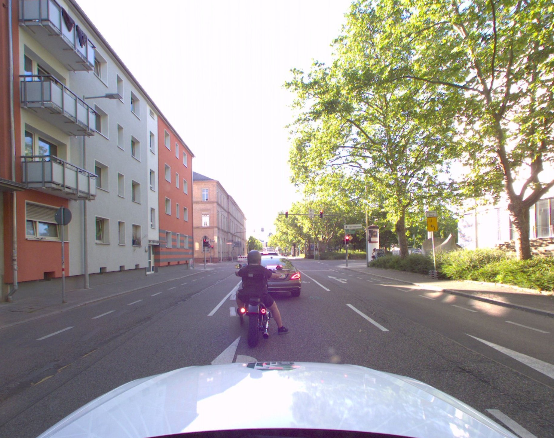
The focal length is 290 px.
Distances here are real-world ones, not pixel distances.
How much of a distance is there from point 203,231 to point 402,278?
37.7 meters

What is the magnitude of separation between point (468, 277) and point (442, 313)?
288 inches

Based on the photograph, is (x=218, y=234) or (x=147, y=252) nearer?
(x=147, y=252)

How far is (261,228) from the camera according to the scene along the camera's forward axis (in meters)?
52.1

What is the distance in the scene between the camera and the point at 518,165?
41.7 feet

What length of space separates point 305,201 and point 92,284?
4287 cm

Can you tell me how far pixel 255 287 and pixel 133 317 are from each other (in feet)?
13.9

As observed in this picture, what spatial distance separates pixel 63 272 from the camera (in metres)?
11.5

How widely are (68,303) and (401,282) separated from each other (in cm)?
1445

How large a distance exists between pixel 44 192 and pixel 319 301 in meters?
10.8

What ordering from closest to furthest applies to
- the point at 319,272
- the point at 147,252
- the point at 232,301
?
the point at 232,301
the point at 147,252
the point at 319,272

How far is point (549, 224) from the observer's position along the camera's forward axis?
76.8ft

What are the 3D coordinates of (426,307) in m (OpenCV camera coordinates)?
(4.12, 2.43, 8.03)

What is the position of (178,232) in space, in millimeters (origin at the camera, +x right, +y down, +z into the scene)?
(-9131, 1267, 26590)

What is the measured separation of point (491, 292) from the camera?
10163 mm

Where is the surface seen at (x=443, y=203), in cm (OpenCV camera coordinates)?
(1163, -94, 2118)

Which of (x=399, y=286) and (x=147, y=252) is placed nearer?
(x=399, y=286)

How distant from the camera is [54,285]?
11.2 metres

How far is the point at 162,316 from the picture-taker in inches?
278

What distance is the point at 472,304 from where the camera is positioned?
334 inches

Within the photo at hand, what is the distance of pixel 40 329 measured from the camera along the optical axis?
608cm

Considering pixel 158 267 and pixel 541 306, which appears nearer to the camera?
pixel 541 306

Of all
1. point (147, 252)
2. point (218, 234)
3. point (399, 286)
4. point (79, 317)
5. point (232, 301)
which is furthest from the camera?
point (218, 234)
